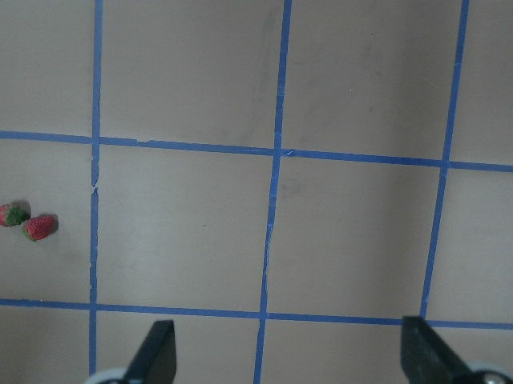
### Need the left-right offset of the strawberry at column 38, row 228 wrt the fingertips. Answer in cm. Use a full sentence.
The lateral move that lines the hand up with the strawberry at column 38, row 228 is 30.2 centimeters to the left.

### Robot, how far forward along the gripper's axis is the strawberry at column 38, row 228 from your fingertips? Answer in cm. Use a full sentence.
Counting only the direction the gripper points, the strawberry at column 38, row 228 is ahead of the jaw tips by 32.1 centimeters.

